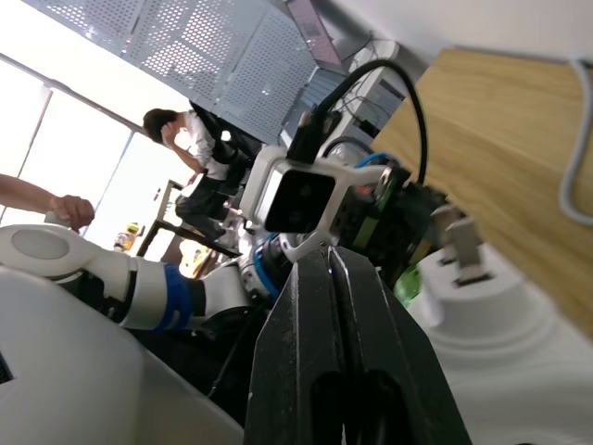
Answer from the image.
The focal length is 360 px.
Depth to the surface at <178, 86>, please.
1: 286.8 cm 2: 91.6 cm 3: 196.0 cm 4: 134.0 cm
4
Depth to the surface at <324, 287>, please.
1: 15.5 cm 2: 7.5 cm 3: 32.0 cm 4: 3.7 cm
2
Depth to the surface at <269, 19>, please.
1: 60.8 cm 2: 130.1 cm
2
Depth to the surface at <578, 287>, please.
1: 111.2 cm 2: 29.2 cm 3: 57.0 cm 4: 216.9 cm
2
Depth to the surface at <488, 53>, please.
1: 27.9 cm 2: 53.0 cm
2
